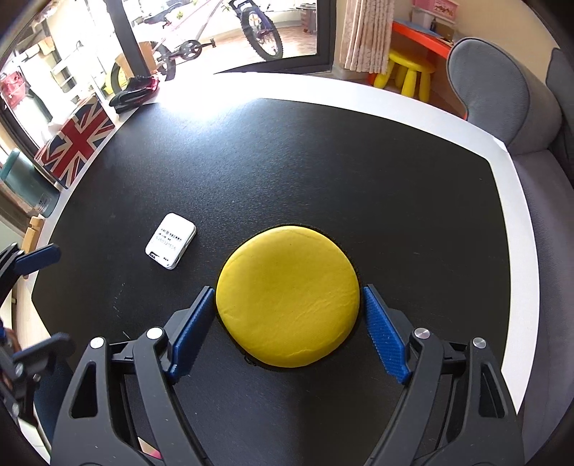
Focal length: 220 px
Query: Find a round yellow case and give the pixel. (Use null if it's out of view.)
Result: column 287, row 298
Query: How far from the camera would you say pixel column 210, row 390 is?
Result: approximately 0.130 m
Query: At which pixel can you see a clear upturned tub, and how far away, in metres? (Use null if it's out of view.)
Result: null
